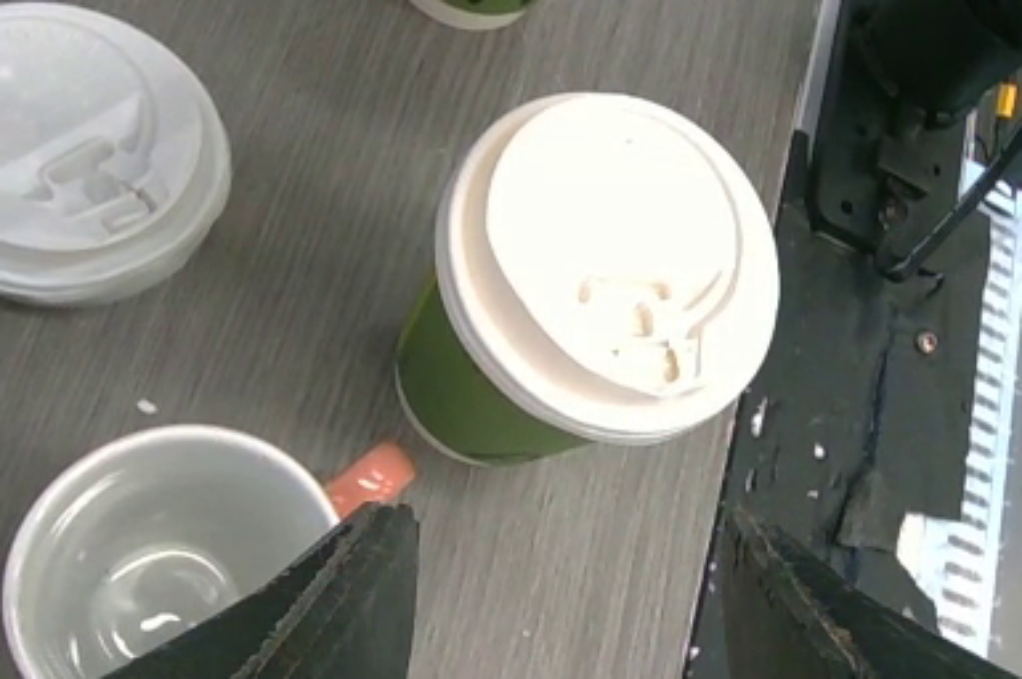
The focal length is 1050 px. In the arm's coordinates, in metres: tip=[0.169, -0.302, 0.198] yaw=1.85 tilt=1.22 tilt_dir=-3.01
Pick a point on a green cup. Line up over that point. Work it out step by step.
Green cup: pixel (595, 308)
Going straight down, the gripper lands at: (340, 640)
Gap right in the image ≈ 0.032 m
Gap up in the image ≈ 0.066 m
Image right, in the arm's axes = (cos(yaw), sin(yaw)) = (cos(1.85), sin(1.85)) = (-0.276, 0.961)
Image up, in the arm's axes = (-sin(yaw), cos(yaw)) = (-0.961, -0.276)
Move = gap right × image right + gap up × image up = 0.032 × (-0.276, 0.961) + 0.066 × (-0.961, -0.276) = (-0.072, 0.013) m
Goal = tip + move = (0.169, -0.302) + (-0.072, 0.013) = (0.097, -0.289) m
Distance to move = √((-0.072)² + 0.013²) = 0.073 m
Lined up before moving (within 0.02 m)? 0.073 ≥ 0.02, so no
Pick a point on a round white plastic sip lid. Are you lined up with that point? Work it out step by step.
Round white plastic sip lid: pixel (51, 155)
Going straight down, the gripper lands at: (340, 640)
Gap right in the image ≈ -0.094 m
Gap up in the image ≈ 0.124 m
Image right, in the arm's axes = (cos(yaw), sin(yaw)) = (cos(1.85), sin(1.85)) = (-0.276, 0.961)
Image up, in the arm's axes = (-sin(yaw), cos(yaw)) = (-0.961, -0.276)
Move = gap right × image right + gap up × image up = -0.094 × (-0.276, 0.961) + 0.124 × (-0.961, -0.276) = (-0.093, -0.125) m
Goal = tip + move = (0.169, -0.302) + (-0.093, -0.125) = (0.076, -0.427) m
Distance to move = √((-0.093)² + (-0.125)²) = 0.156 m
Lined up (within 0.02 m)? 0.156 ≥ 0.02, so no
